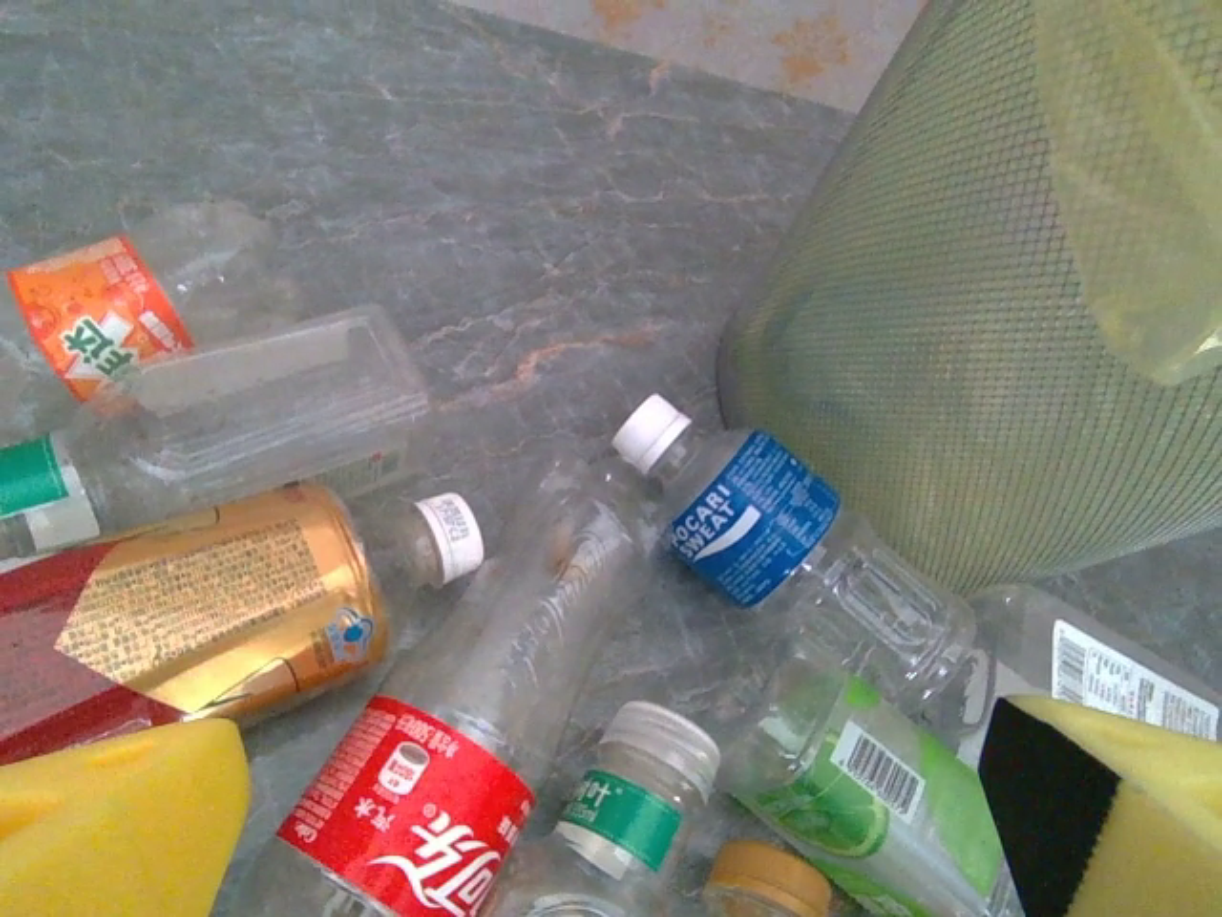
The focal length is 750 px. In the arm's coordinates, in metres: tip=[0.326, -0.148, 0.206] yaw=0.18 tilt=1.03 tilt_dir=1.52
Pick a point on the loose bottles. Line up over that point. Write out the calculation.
Loose bottles: at (749, 520)
Spot straight below the gripper: (440, 828)
Error right in the picture ≈ 0.105 m
Error up in the picture ≈ 0.109 m
Picture right, in the arm's axes = (cos(yaw), sin(yaw)) = (cos(0.18), sin(0.18)) = (0.984, 0.179)
Picture up, in the arm's axes = (-sin(yaw), cos(yaw)) = (-0.179, 0.984)
Move = error right * picture right + error up * picture up = 0.105 * (0.984, 0.179) + 0.109 * (-0.179, 0.984) = (0.084, 0.126) m
Target = tip + move = (0.326, -0.148) + (0.084, 0.126) = (0.410, -0.022) m
Length of the move = sqrt(0.084^2 + 0.126^2) = 0.151 m
Lined up before the move (within 0.02 m)? 0.151 >= 0.02, so no
